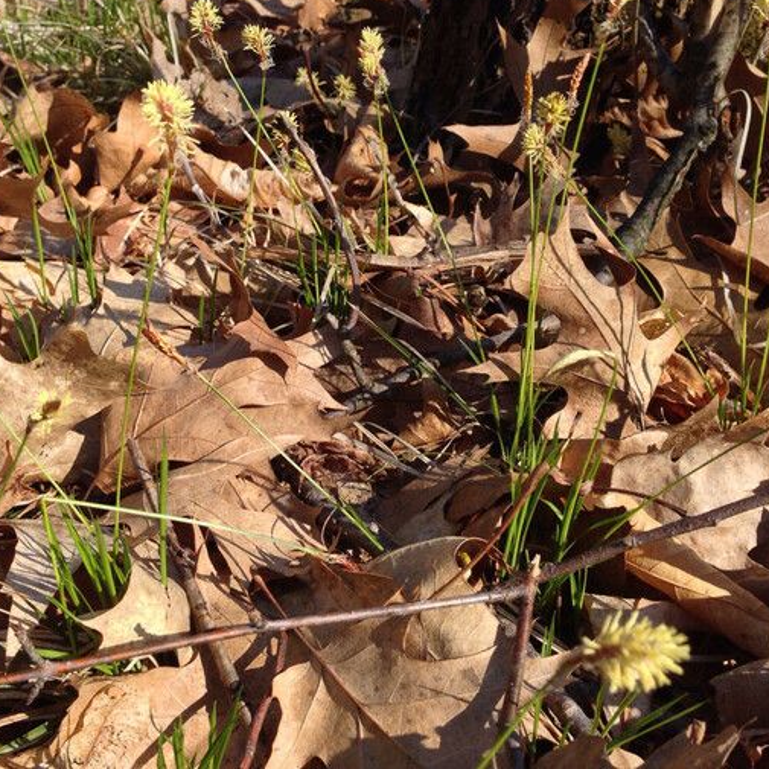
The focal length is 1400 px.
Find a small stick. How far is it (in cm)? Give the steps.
Position in the image: (191, 587)
Endpoints: (130, 437), (248, 727)
Span in the image = √((248 - 130)² + (727 - 437)²) = 313 px
Physical span ≈ 11.1 cm
Distance from the camera = focal length · physical span / span in the image = 1400 · 11.1 / 313 = 49.6 cm
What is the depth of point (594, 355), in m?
0.556
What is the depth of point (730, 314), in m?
0.616
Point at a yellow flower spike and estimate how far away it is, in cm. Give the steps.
Position in the image: (635, 654)
Endpoints: (580, 650), (689, 655)
Span in the image = √((689 - 580)² + (655 - 650)²) = 109 px
Physical span ≈ 2.7 cm
Distance from the camera = focal length · physical span / span in the image = 1400 · 2.7 / 109 = 34.7 cm
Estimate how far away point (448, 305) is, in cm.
63.5
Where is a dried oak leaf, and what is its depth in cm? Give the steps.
Position in the image: (396, 672)
Endpoints: (268, 763), (491, 611)
Span in the image = √((491 - 268)² + (763 - 611)²) = 270 px
Physical span ≈ 9.0 cm
Distance from the camera = focal length · physical span / span in the image = 1400 · 9.0 / 270 = 46.7 cm
